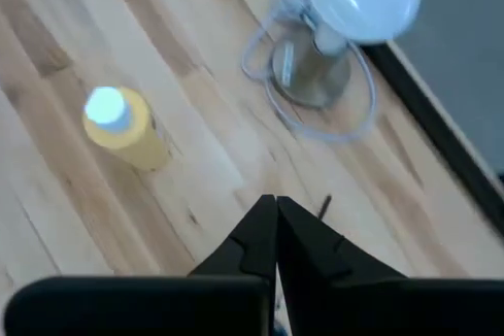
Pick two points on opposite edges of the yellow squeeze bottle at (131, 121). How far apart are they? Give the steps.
True size ≈ 4.7 cm
Edges: (113, 152), (145, 100)
Size in the image = √((145 − 113)² + (152 − 100)²) = 61 px
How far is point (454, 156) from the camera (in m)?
0.418
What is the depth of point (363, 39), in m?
0.263
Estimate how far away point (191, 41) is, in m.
0.419
